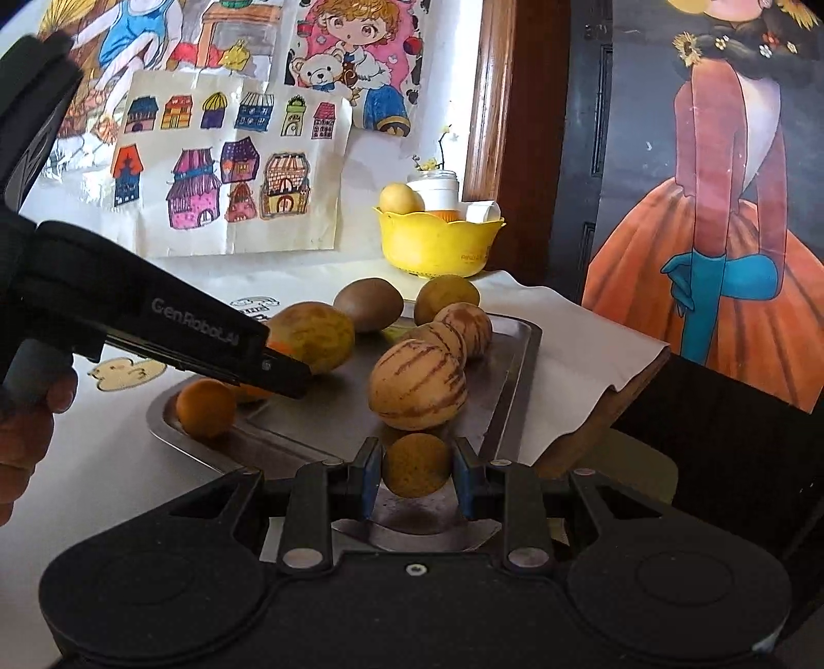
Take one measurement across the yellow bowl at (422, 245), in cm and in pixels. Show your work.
Actual span: about 16.3 cm
Edge pixels: (381, 241), (489, 250)
Span in pixels = sqrt((489 - 381)^2 + (250 - 241)^2) = 108 px
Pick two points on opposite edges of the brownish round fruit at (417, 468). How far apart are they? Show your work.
Actual span: about 2.4 cm
Edge pixels: (417, 434), (417, 497)
Span in pixels = 497 - 434 = 63 px
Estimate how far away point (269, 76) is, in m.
0.41
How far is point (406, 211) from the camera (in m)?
0.52
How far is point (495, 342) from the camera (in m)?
0.35
